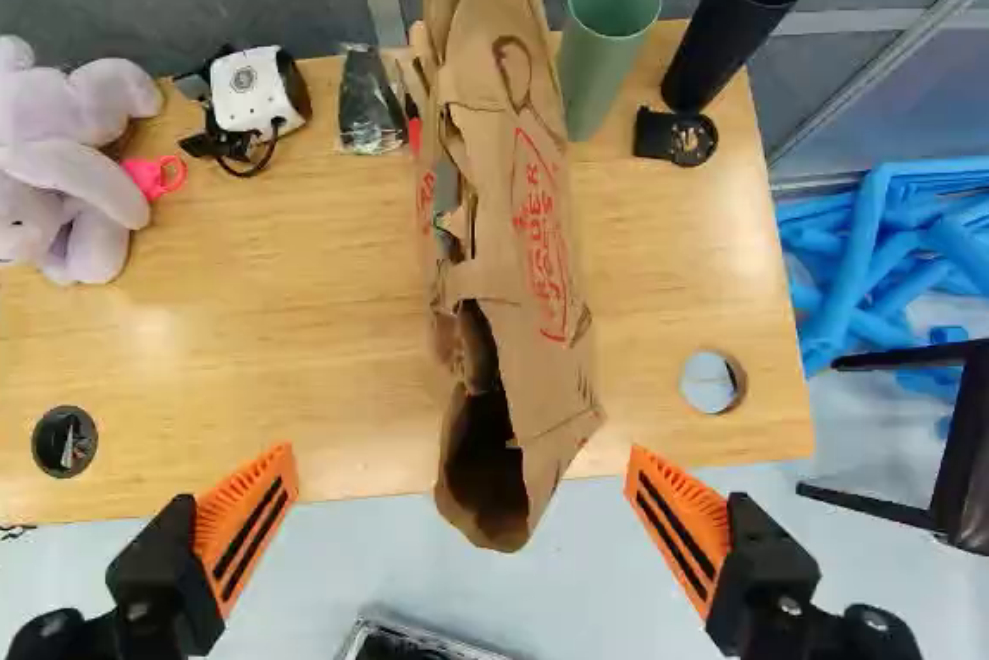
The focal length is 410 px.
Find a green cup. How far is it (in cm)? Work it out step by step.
Location: (603, 42)
Opposite edges: (562, 31), (632, 66)
Apparent size = √((632 - 562)² + (66 - 31)²) = 78 px
True size ≈ 7.8 cm
Distance = focal length · true size / apparent size = 410 · 7.8 / 78 = 41.0 cm
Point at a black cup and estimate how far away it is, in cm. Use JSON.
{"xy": [734, 21], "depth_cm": 40.3}
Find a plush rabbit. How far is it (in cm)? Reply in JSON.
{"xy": [45, 166], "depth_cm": 41.1}
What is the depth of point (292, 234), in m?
0.549
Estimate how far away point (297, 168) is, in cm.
55.8
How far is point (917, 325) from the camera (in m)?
1.192
